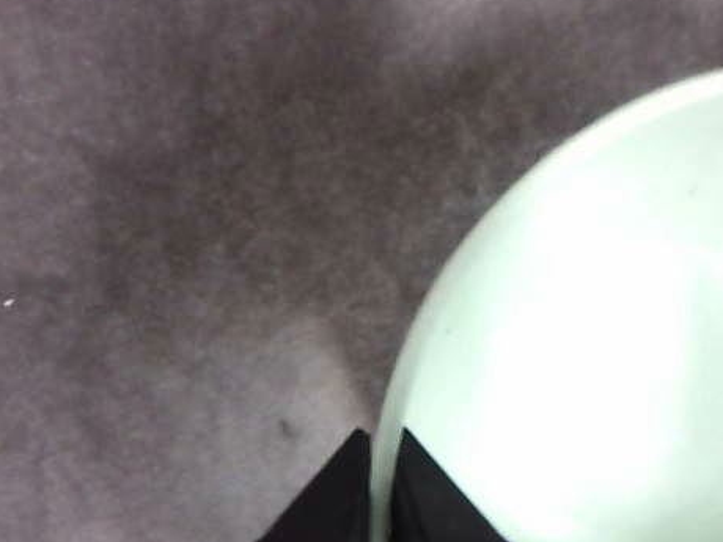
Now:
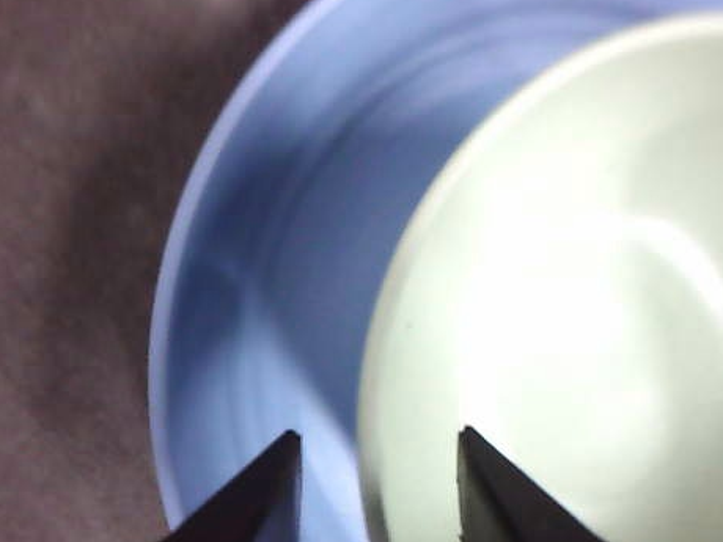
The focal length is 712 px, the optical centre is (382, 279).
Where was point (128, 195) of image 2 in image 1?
out of view
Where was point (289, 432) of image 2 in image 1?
on the gripper
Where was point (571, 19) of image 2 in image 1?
out of view
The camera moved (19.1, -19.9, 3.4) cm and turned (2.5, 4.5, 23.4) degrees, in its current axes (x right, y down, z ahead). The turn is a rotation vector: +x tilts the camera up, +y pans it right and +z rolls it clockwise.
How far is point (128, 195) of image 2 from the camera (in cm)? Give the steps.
In image 1: out of view, so can't triangulate
Depth by eye ≈ 15.9 cm
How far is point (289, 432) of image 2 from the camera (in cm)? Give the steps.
In image 1: it moves with the camera, so can't triangulate
Depth by eye ≈ 12.0 cm
